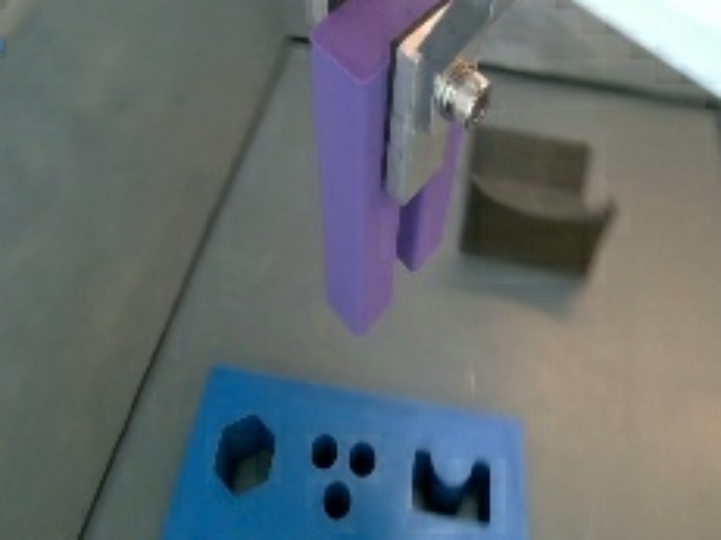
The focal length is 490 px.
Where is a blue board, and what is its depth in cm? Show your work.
Position in the image: (291, 497)
Edges: (173, 500), (522, 500)
Apparent size = 522 - 173 = 349 px
True size ≈ 22.8 cm
Distance = focal length · true size / apparent size = 490 · 22.8 / 349 = 32.0 cm
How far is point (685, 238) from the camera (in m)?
0.472
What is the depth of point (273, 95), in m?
0.607
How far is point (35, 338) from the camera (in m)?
0.363
